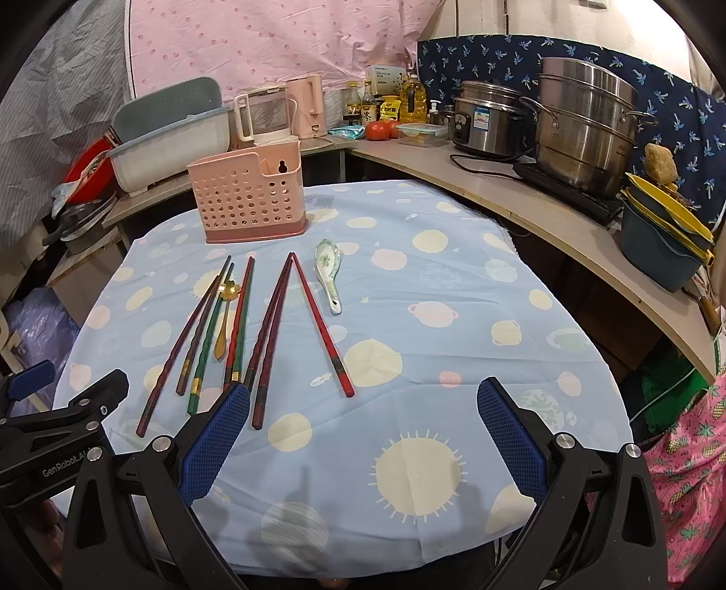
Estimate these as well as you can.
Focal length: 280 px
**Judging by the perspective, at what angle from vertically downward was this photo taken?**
approximately 50 degrees

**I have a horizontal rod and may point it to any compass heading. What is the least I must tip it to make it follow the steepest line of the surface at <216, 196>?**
approximately 90 degrees

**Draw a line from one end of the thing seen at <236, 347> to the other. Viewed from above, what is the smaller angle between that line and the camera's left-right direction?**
approximately 78 degrees

